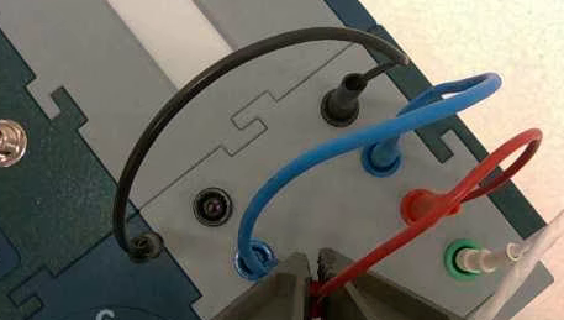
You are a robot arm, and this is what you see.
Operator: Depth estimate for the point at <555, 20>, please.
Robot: I'd say 281 mm.
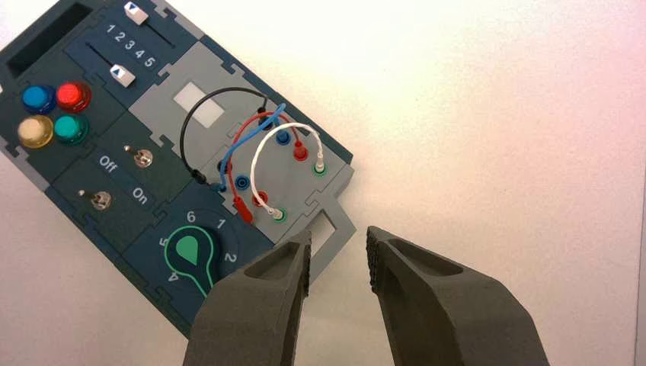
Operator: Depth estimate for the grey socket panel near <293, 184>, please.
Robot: I'd say 299 mm.
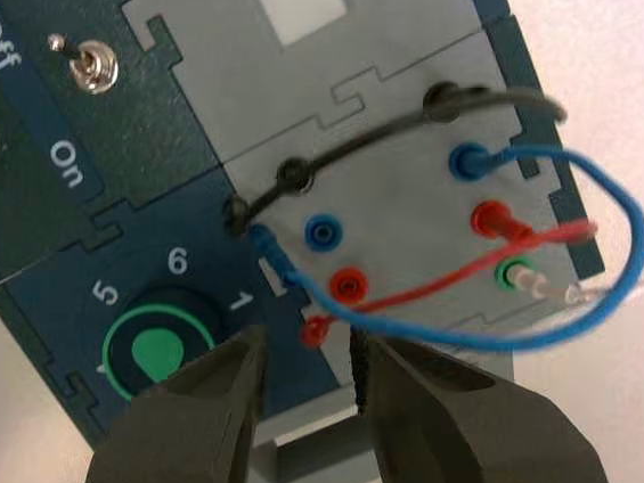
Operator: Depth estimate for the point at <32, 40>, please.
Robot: I'd say 159 mm.
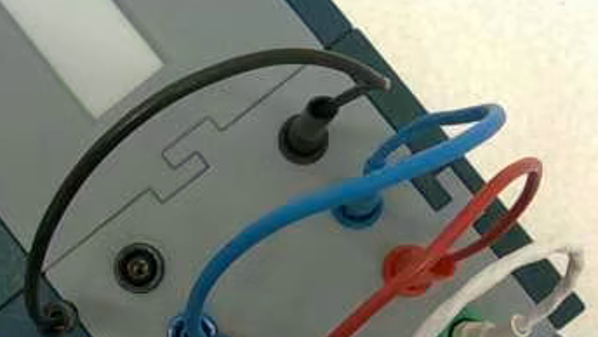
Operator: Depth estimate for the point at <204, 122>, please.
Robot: I'd say 204 mm.
